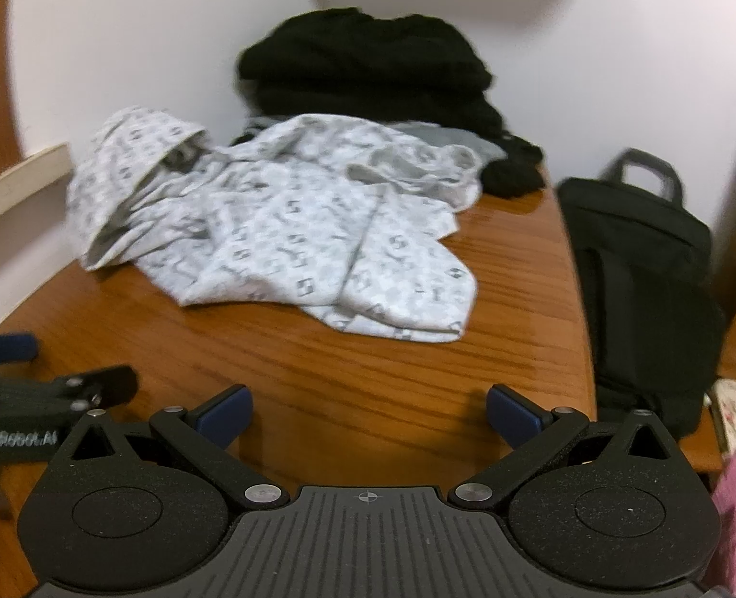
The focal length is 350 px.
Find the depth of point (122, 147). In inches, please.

8.6 inches

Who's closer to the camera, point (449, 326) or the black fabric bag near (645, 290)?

point (449, 326)

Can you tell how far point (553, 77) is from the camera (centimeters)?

50.1 centimeters

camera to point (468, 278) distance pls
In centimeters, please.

20.9 centimeters

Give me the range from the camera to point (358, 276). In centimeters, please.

18.3 centimeters

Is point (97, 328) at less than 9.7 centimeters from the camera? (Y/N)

N

